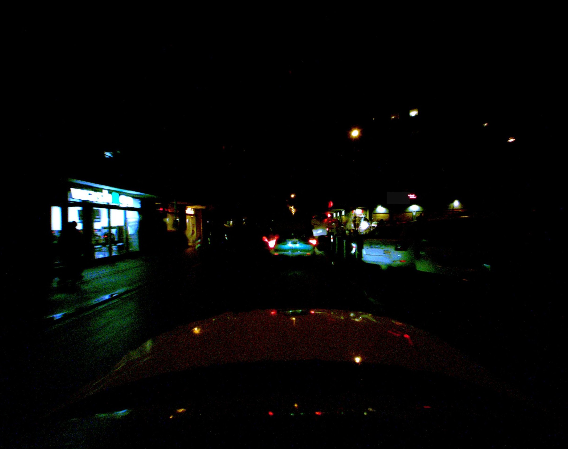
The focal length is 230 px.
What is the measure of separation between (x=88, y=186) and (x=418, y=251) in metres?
10.8

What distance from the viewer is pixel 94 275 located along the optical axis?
716 centimetres

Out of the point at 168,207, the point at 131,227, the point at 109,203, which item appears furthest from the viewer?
the point at 168,207

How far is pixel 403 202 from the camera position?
3000 cm

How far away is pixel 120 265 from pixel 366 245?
919cm

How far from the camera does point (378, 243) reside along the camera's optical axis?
6.55m

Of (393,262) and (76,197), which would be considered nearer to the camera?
(393,262)

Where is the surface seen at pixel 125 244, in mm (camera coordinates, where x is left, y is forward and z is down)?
(7529, 11051, 911)

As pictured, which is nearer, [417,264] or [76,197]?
[417,264]

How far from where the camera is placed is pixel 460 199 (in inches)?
1074

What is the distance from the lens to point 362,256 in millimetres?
7287

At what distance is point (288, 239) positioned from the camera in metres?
8.86

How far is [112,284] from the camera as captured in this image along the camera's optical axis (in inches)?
243

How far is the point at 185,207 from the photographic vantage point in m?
16.8

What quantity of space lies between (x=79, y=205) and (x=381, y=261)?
10970mm

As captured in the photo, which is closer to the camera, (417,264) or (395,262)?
(417,264)

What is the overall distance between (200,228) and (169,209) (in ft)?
17.0

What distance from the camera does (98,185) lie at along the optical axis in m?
8.49

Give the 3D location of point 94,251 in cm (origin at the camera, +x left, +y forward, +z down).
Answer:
(555, 685, 78)

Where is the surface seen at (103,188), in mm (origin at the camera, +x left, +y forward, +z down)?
(7136, 9178, -1395)

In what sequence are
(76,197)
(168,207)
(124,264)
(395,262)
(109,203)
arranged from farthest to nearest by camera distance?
(168,207) > (109,203) > (124,264) > (76,197) > (395,262)

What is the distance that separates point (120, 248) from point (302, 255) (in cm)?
847

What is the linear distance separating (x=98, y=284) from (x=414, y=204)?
34140 millimetres
